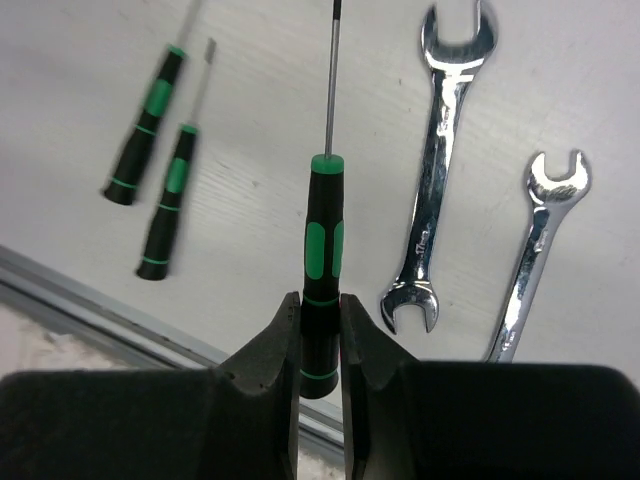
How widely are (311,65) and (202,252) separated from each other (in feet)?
0.427

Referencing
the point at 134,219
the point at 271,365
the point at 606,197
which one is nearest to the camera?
the point at 271,365

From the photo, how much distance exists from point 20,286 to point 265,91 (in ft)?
0.743

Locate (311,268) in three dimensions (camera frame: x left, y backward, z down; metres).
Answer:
(0.004, -0.123, 0.008)

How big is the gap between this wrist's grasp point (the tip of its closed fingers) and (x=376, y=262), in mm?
92

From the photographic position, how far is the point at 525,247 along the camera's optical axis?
21.7cm

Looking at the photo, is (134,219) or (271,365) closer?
(271,365)

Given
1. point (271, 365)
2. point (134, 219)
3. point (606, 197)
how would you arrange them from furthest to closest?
1. point (134, 219)
2. point (606, 197)
3. point (271, 365)

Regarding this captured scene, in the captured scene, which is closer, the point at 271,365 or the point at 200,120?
the point at 271,365

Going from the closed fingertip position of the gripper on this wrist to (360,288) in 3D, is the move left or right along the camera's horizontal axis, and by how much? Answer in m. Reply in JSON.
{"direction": "right", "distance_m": 0.023}

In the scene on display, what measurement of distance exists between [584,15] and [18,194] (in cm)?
35.2

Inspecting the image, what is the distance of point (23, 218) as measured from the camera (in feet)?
0.875

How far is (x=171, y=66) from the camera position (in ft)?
0.728

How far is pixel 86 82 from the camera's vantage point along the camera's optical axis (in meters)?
0.239

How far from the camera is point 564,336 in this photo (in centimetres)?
22.4

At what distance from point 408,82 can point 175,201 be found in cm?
15.0

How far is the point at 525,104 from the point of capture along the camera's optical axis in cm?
20.3

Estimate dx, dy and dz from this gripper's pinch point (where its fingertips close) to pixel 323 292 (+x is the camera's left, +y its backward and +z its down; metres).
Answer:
(-0.002, 0.023, -0.007)

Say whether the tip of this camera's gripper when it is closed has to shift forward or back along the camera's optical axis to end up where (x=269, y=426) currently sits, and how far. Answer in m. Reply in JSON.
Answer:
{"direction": "back", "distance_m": 0.090}

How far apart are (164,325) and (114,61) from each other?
169 millimetres

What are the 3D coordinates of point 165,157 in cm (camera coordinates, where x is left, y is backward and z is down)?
(9.8, -24.1, -5.2)

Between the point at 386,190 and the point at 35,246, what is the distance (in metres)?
0.242

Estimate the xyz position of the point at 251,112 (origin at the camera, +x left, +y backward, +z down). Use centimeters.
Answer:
(4.2, -22.7, -7.5)

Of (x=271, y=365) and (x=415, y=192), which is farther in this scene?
(x=415, y=192)

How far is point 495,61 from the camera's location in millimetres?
202

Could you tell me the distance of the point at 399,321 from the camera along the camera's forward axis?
0.238 m

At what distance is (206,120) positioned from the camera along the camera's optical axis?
0.232 metres
